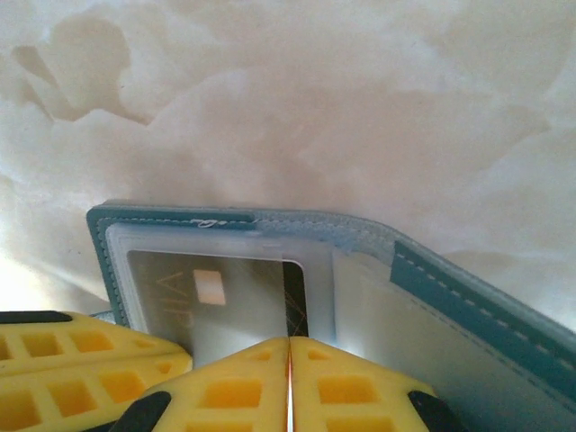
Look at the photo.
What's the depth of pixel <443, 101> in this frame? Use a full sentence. Seen from the camera, pixel <443, 101> lies at a depth of 7.4 centimeters.
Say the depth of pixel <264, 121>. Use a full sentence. From where the picture was taken, pixel <264, 121> is about 8.7 centimeters away.
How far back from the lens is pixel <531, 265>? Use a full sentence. Measured from the camera, pixel <531, 265> is 8.1 centimeters away.
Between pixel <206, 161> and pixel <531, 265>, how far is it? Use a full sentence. The direct distance between pixel <531, 265> and pixel <206, 161> works out to 8.4 centimeters.
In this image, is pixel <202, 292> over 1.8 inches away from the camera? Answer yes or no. yes
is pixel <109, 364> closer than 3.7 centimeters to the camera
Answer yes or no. no
